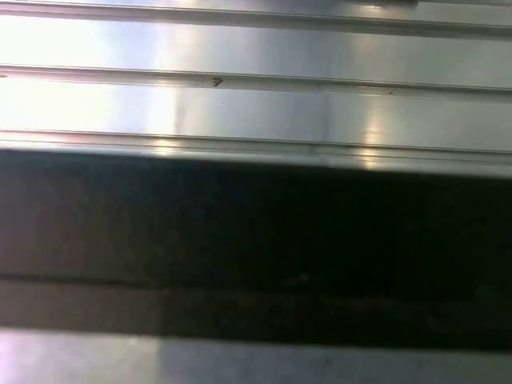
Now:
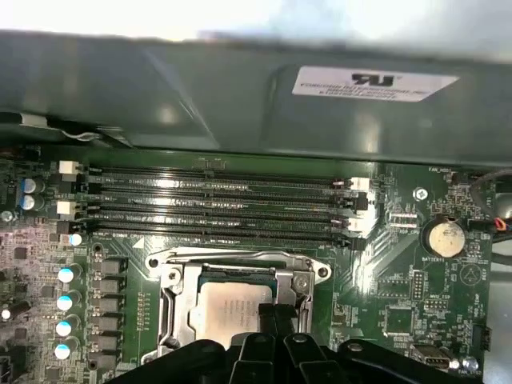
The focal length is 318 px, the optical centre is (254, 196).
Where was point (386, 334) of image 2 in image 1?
out of view
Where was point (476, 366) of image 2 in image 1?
out of view
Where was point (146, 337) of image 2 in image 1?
out of view
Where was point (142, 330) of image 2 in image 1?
out of view
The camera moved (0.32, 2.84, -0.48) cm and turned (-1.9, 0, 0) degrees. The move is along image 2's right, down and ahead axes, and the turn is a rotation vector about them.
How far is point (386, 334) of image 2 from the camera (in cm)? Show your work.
Match in image 1: out of view, so can't triangulate
Depth by eye ≈ 18.0 cm
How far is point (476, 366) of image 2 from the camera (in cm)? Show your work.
Match in image 1: out of view, so can't triangulate
Depth by eye ≈ 17.9 cm
